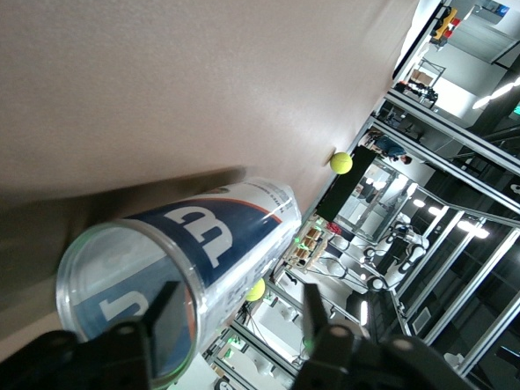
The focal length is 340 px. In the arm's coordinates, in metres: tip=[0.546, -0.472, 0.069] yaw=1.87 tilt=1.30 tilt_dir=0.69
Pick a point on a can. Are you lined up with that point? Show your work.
Can: at (216, 231)
Spot straight below the gripper: (227, 300)
Offset right in the picture ≈ 0.023 m, after correcting for the viewing angle (in raw pixels, the point is left of the landing spot)
Offset up in the picture ≈ 0.006 m
Picture right, in the arm's axes = (cos(yaw), sin(yaw)) = (cos(1.87), sin(1.87)) = (-0.295, 0.956)
Picture up, in the arm's axes = (-sin(yaw), cos(yaw)) = (-0.956, -0.295)
Move = offset right · picture right + offset up · picture up = 0.023 · (-0.295, 0.956) + 0.006 · (-0.956, -0.295) = (-0.013, 0.020) m
Target = tip + move = (0.546, -0.472) + (-0.013, 0.020) = (0.533, -0.452) m
Length of the move = √((-0.013)² + 0.020²) = 0.024 m
Lined up (within 0.02 m)? 0.024 ≥ 0.02, so no
